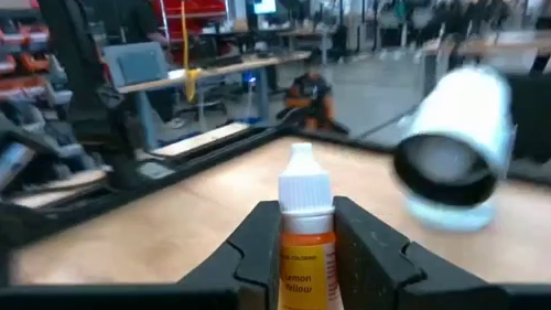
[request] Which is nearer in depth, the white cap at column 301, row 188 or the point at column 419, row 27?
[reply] The white cap at column 301, row 188, by the look of it.
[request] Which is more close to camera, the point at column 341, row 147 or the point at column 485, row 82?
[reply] The point at column 485, row 82, it seems.
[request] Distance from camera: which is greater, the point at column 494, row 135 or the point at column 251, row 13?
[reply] The point at column 251, row 13 is more distant.
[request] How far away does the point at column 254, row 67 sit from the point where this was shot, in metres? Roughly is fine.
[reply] Estimated at 2.80 m.
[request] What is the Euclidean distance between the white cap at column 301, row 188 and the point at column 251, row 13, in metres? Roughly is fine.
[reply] roughly 4.90 m
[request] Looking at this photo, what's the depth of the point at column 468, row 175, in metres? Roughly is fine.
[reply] The camera is 0.40 m from the point at column 468, row 175.
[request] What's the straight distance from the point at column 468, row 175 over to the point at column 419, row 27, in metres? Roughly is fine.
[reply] approx 4.80 m
